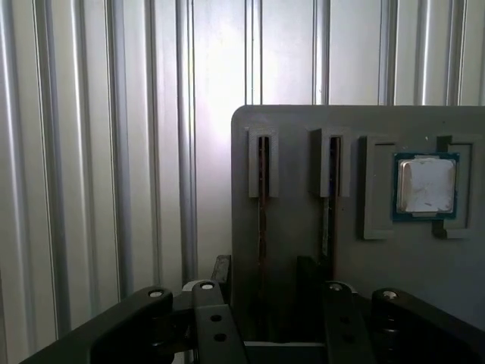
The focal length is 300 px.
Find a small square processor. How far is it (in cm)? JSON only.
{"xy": [425, 177], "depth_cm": 15.9}
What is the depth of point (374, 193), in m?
0.16
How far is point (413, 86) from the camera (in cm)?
17.2
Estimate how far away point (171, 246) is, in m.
0.18
